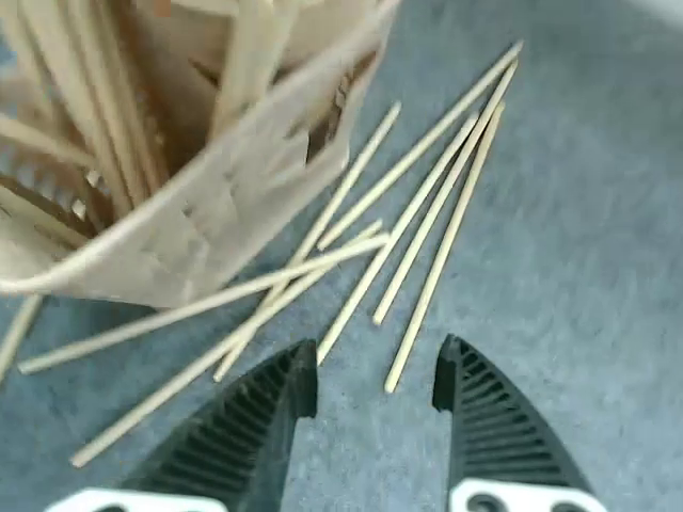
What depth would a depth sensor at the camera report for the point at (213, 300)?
About 25.7 centimetres

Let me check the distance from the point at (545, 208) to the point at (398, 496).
About 19.0 centimetres

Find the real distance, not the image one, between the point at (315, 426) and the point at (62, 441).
About 12.4 centimetres

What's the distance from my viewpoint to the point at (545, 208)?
About 30.1 centimetres

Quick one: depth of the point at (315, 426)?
About 25.5 centimetres

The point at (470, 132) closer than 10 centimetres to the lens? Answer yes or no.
No

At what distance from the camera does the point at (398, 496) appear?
About 25.4 centimetres

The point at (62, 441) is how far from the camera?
About 23.6 centimetres

